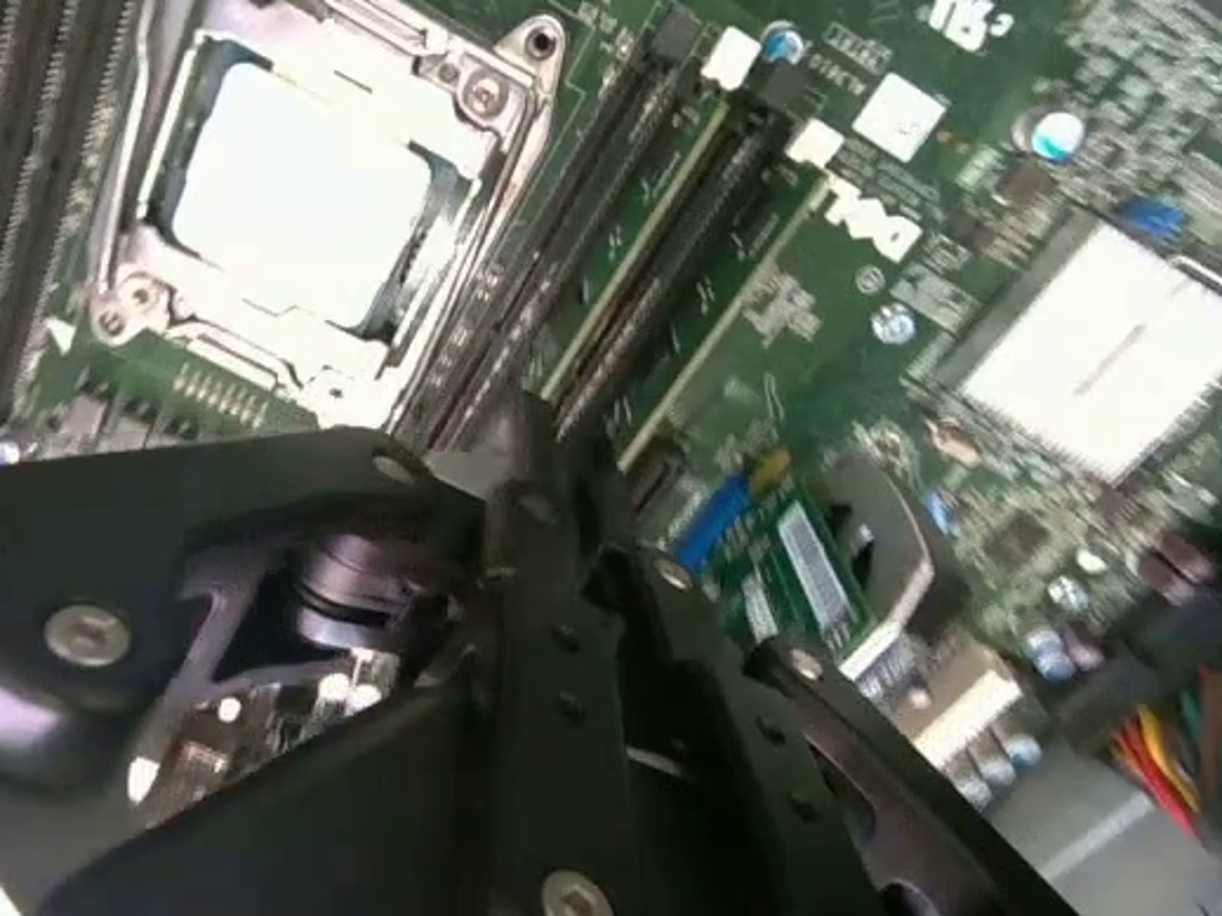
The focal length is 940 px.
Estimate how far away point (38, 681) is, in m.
0.068
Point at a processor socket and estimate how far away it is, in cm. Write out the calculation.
Position in the image: (330, 154)
Edges: (127, 133), (494, 236)
Span in pixels = √((494 − 127)² + (236 − 133)²) = 381 px
Actual span ≈ 7.6 cm
Depth = focal length × actual span ÷ span in pixels = 940 × 7.6 ÷ 381 = 18.8 cm
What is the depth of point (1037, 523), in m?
0.220
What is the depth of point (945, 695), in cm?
23.6
